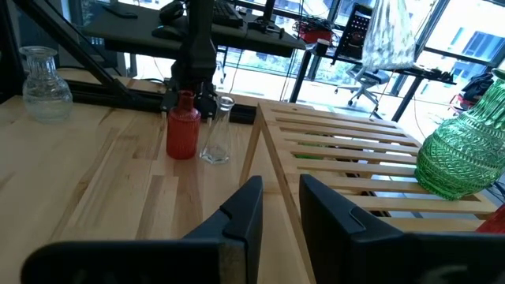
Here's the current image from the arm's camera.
- Which sits closer to the frame's left border: the red vase at (183, 125) or the green vase at (461, 152)?
A: the green vase
B: the red vase
- B
- Does the red vase at (183, 125) sit sideways between the green vase at (461, 152) and the image's left edge?
A: no
B: yes
- B
- With equal real widths, which would appear wider in the image: the red vase at (183, 125) or the green vase at (461, 152)?
A: the green vase
B: the red vase
- A
